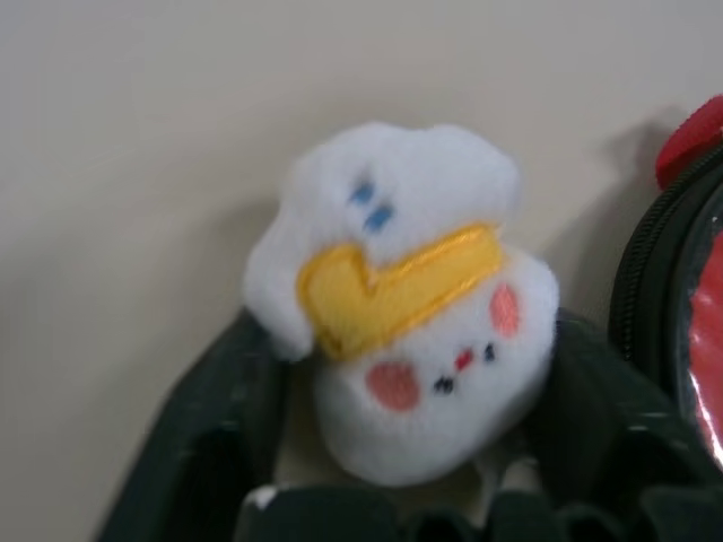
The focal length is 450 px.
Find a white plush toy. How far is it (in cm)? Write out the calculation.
Pixel: (400, 309)
Endpoints: (327, 142), (496, 438)
Size in pixels = sqrt((496 - 327)^2 + (438 - 142)^2) = 341 px
Actual size ≈ 6.2 cm
Depth = focal length * actual size / size in pixels = 450 * 6.2 / 341 = 8.2 cm
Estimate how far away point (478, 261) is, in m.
0.079
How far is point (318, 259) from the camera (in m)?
0.077
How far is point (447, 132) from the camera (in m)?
0.085
